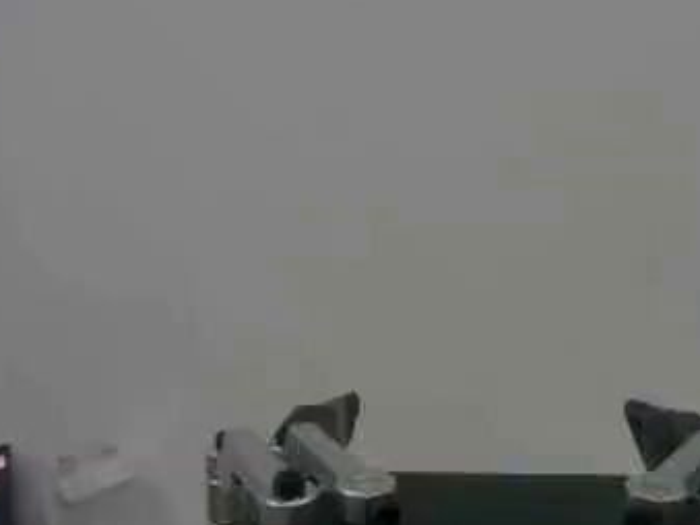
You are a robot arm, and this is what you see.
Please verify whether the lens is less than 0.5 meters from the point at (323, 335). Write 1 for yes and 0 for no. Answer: 0
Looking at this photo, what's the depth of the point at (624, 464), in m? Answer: 0.65 meters.
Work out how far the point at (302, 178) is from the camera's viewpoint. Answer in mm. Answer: The depth is 709 millimeters.
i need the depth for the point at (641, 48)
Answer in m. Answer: 0.63 meters or so.
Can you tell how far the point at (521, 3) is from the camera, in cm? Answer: Around 65 centimeters.
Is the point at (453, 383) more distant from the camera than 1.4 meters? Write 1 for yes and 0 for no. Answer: 0
